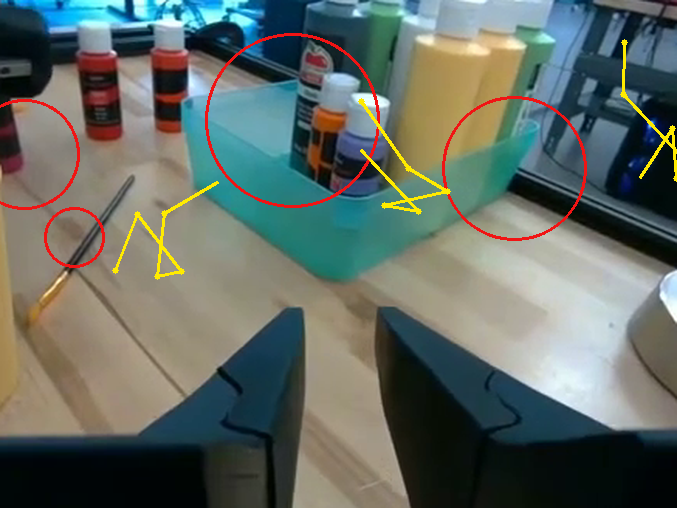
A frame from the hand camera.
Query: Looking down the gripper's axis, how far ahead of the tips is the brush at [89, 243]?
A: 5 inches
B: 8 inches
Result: B: 8 inches
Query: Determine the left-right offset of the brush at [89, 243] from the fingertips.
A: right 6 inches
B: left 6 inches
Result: B: left 6 inches
